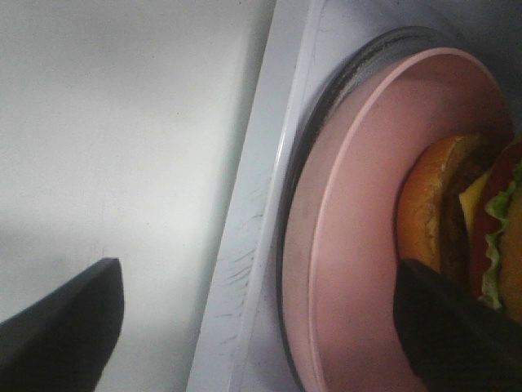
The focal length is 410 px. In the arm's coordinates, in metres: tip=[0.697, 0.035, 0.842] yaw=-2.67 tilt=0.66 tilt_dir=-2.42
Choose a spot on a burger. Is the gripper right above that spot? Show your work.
Burger: pixel (473, 220)
Where the gripper would land: (138, 213)
Error right in the picture ≈ 0.125 m
Error up in the picture ≈ -0.002 m
Picture right, in the arm's axes = (cos(yaw), sin(yaw)) = (cos(-2.67), sin(-2.67)) = (-0.891, -0.454)
Picture up, in the arm's axes = (-sin(yaw), cos(yaw)) = (0.454, -0.891)
Move = error right * picture right + error up * picture up = 0.125 * (-0.891, -0.454) + (-0.002) * (0.454, -0.891) = (-0.112, -0.055) m
Goal = tip + move = (0.697, 0.035) + (-0.112, -0.055) = (0.585, -0.020) m
Distance to move = sqrt((-0.112)^2 + (-0.055)^2) = 0.125 m
Lined up (within 0.02 m)? 0.125 >= 0.02, so no
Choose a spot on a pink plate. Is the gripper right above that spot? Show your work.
Pink plate: pixel (358, 244)
Where the gripper would land: (138, 213)
Error right in the picture ≈ 0.100 m
Error up in the picture ≈ -0.023 m
Picture right, in the arm's axes = (cos(yaw), sin(yaw)) = (cos(-2.67), sin(-2.67)) = (-0.891, -0.454)
Picture up, in the arm's axes = (-sin(yaw), cos(yaw)) = (0.454, -0.891)
Move = error right * picture right + error up * picture up = 0.100 * (-0.891, -0.454) + (-0.023) * (0.454, -0.891) = (-0.100, -0.025) m
Goal = tip + move = (0.697, 0.035) + (-0.100, -0.025) = (0.597, 0.010) m
Distance to move = sqrt((-0.100)^2 + (-0.025)^2) = 0.103 m
Lined up (within 0.02 m)? 0.103 >= 0.02, so no
